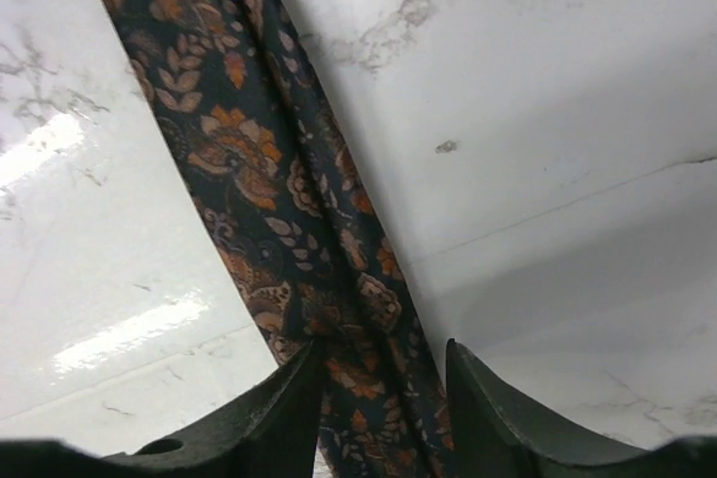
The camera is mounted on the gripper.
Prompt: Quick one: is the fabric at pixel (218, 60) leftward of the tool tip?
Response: yes

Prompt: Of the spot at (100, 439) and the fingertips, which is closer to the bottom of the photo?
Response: the spot at (100, 439)

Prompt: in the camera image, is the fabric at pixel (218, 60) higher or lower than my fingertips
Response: higher

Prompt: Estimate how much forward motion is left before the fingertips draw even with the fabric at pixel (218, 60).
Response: 3.7 cm

